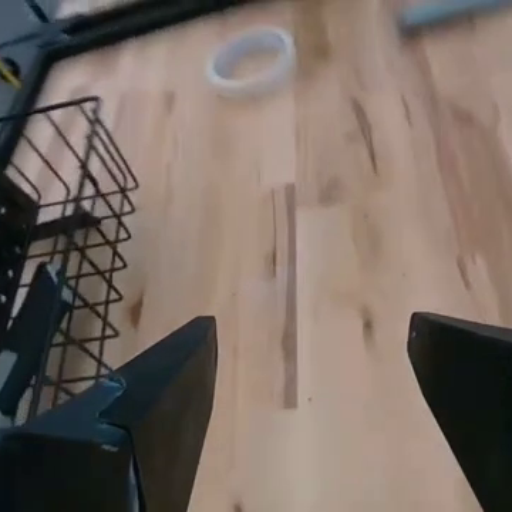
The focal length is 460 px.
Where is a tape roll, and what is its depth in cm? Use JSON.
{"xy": [269, 37], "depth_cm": 52.0}
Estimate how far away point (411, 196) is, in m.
0.367
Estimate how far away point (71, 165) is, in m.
0.518
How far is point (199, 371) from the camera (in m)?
0.088
